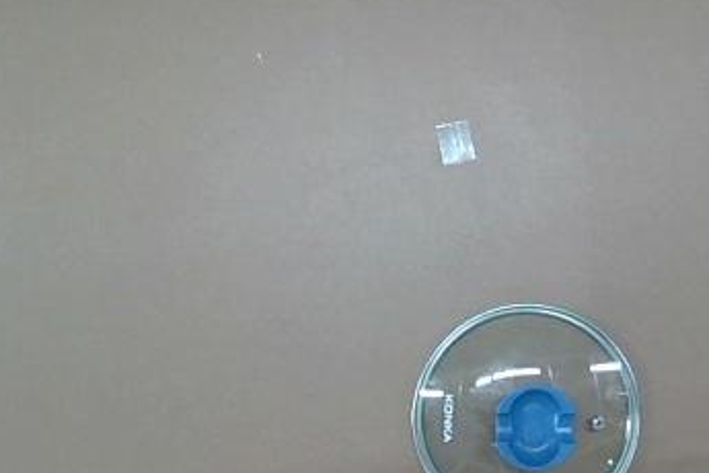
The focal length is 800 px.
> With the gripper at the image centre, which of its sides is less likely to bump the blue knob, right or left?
left
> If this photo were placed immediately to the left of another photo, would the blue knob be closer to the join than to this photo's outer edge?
yes
